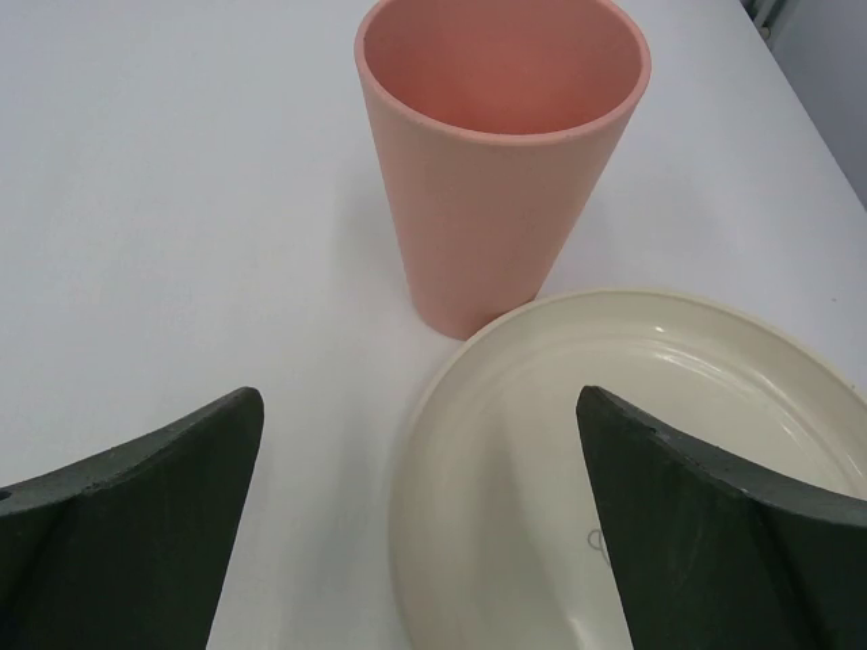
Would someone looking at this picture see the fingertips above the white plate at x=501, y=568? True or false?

True.

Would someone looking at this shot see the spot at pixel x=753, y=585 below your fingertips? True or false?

True.

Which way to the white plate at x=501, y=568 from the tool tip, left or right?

Right.

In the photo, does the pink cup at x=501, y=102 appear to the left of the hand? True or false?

False.

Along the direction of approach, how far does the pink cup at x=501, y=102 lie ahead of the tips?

4.9 in.

